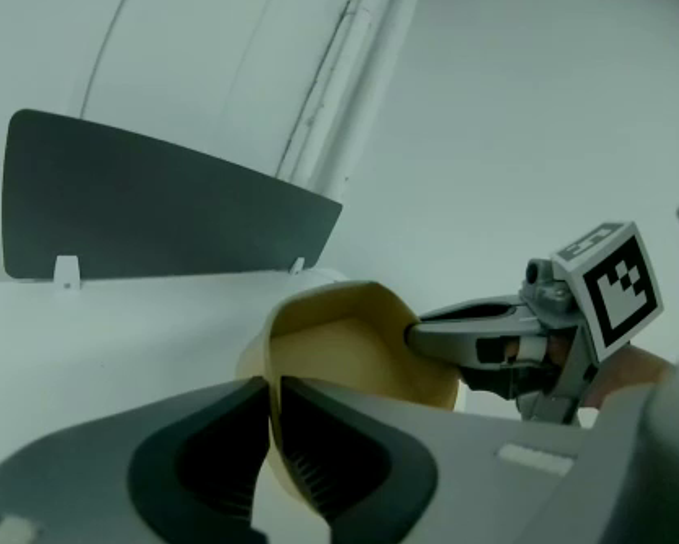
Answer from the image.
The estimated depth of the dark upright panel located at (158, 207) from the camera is three hundred thirteen millimetres.
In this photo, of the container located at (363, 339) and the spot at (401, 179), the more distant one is the spot at (401, 179).
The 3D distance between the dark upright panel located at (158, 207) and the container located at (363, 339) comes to three hundred sixty millimetres.
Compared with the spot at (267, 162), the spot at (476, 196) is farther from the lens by one hundred sixty-seven millimetres.
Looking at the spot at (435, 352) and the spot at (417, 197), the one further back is the spot at (417, 197).
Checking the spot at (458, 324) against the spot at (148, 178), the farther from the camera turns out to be the spot at (148, 178).
